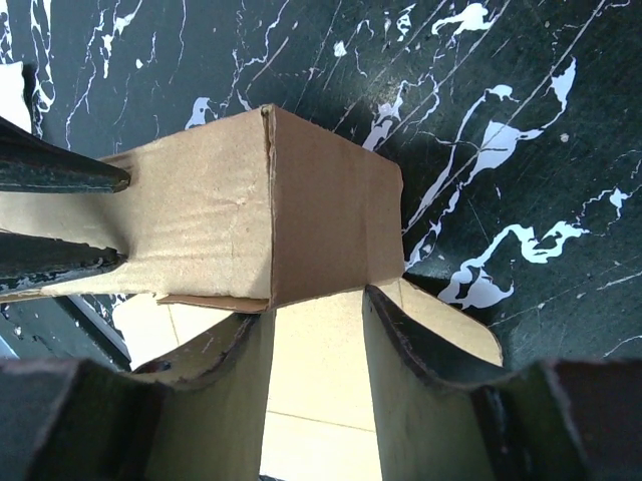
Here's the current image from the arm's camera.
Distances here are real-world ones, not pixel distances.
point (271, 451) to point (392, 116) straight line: 22.4 cm.
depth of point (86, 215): 14.6 cm.
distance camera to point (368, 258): 14.7 cm.
